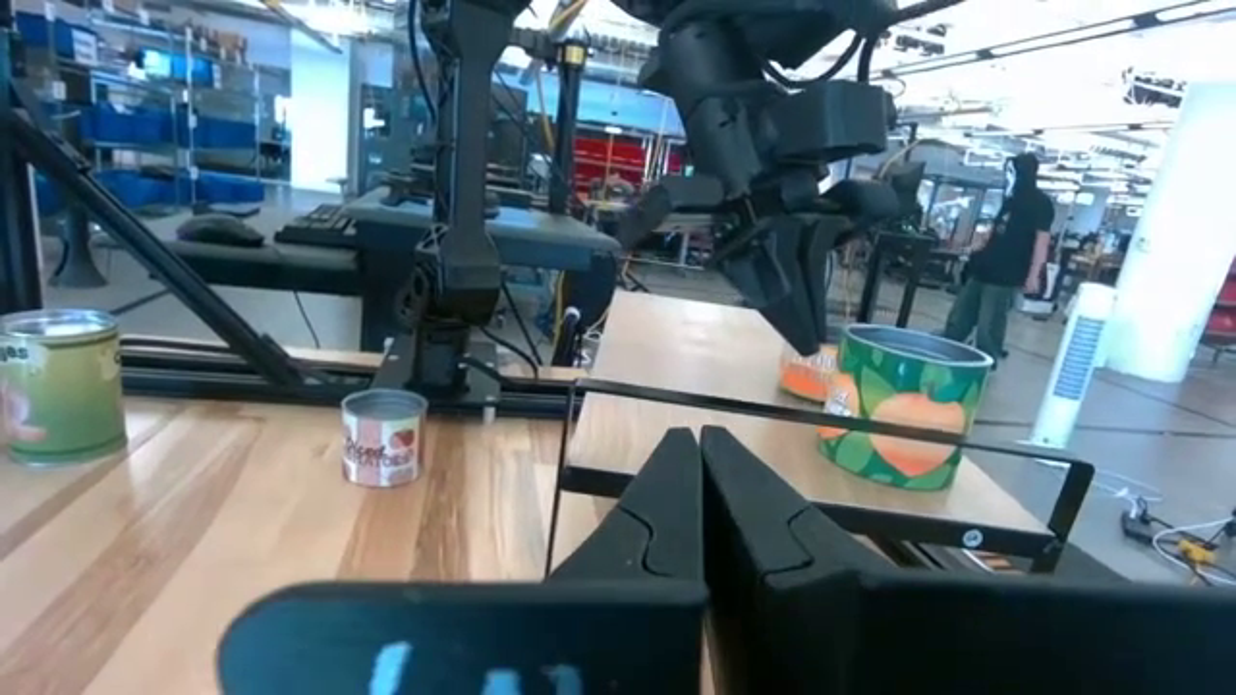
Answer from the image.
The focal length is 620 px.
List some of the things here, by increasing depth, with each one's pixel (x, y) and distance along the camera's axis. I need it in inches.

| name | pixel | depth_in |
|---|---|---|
| green tin can | [908, 377] | 10.1 |
| green tin can | [60, 381] | 17.1 |
| small white can | [383, 435] | 18.6 |
| black computer mouse | [213, 226] | 37.5 |
| black keyboard | [327, 224] | 41.7 |
| white cylindrical container | [1080, 352] | 128.9 |
| blue storage bin | [62, 33] | 143.6 |
| blue storage bin | [111, 126] | 151.1 |
| blue storage bin | [151, 126] | 154.5 |
| blue storage bin | [205, 132] | 159.7 |
| blue storage bin | [230, 134] | 161.9 |
| blue storage bin | [215, 188] | 162.4 |
| blue storage bin | [242, 192] | 164.4 |

